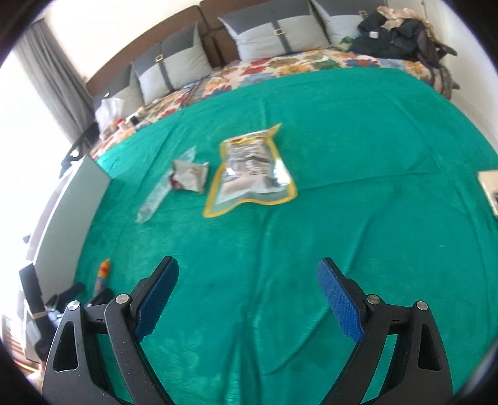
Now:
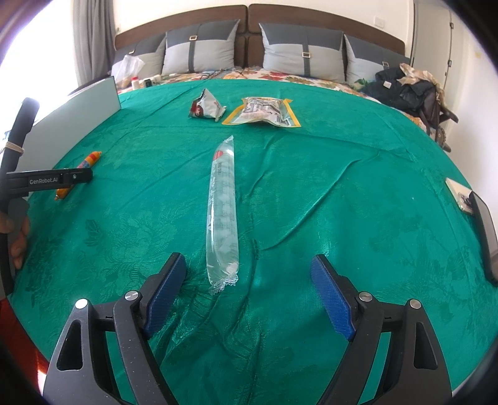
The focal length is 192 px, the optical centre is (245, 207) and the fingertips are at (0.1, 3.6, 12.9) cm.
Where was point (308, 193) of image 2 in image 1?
[313, 301]
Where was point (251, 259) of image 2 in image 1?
[257, 382]
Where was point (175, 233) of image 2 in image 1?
[198, 360]
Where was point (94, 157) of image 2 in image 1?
[105, 269]
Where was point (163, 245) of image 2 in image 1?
[193, 370]
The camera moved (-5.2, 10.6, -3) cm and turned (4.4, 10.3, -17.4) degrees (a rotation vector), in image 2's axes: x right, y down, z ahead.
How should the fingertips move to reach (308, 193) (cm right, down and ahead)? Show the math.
Same point in image 1: (313, 301)
Lens distortion: too large to triangulate
Depth ≈ 16.2 cm
Right of the camera ≈ 5.5 cm
Down from the camera ≈ -1.2 cm
From the fingertips = (right, down, depth) - fingertips = (5.5, -1.2, 16.2) - (0.1, 3.6, 12.9) = (5.4, -4.8, 3.3) cm
Between the fingers? no
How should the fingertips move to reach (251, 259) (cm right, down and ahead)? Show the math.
Same point in image 1: (257, 382)
Lens distortion: too large to triangulate
Depth ≈ 12.1 cm
Right of the camera = (x - centre x) * depth / focal length = (251 - 245) * 12.1 / 192 = 0.4 cm
Down from the camera = (y - centre y) * depth / focal length = (259 - 207) * 12.1 / 192 = 3.3 cm
From the fingertips = (right, down, depth) - fingertips = (0.4, 3.3, 12.1) - (0.1, 3.6, 12.9) = (0.3, -0.3, -0.8) cm
Between the fingers? yes
